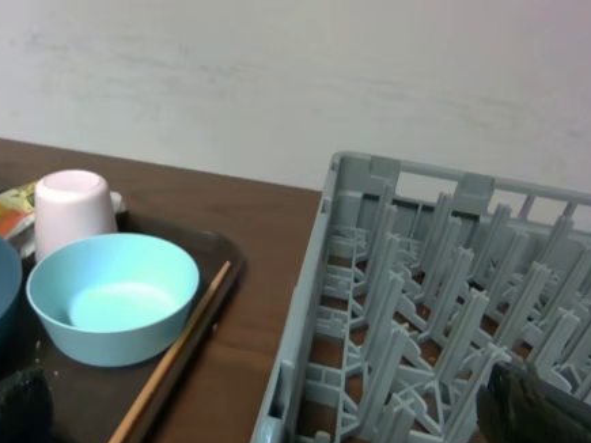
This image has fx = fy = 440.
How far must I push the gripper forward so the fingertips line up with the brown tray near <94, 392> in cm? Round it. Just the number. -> 15
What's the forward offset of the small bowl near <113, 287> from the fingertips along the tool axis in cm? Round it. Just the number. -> 25
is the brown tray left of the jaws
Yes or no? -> yes
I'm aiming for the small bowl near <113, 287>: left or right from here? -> left
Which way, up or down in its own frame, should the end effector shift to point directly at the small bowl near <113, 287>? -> down
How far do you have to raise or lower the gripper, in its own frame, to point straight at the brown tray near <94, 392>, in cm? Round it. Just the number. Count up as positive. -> -13
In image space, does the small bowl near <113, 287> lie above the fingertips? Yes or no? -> yes
